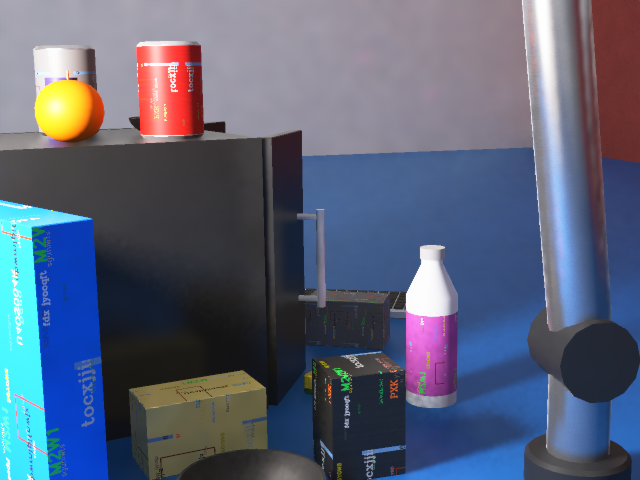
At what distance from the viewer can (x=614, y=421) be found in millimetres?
1048

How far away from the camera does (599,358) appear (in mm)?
825

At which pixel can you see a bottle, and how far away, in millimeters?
[431, 333], 1080 millimeters

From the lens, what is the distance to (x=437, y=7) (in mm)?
4514

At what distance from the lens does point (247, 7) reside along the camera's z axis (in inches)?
167.96

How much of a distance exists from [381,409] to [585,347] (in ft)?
0.680

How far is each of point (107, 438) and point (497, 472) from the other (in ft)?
1.401

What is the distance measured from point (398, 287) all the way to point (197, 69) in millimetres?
785

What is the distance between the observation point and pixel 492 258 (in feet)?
6.454

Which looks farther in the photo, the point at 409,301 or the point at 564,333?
the point at 409,301

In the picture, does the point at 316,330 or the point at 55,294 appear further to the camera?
the point at 316,330

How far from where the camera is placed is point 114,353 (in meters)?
1.000

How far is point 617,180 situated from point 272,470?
2729mm

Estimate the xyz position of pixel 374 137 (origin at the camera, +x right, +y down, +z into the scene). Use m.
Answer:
(0.273, -0.513, 4.543)

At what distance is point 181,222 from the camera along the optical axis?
101.3 centimetres

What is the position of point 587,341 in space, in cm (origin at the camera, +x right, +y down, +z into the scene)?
(24.2, 9.2, 82.1)

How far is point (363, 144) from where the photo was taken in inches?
178.49

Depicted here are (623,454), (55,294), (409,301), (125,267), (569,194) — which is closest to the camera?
(55,294)
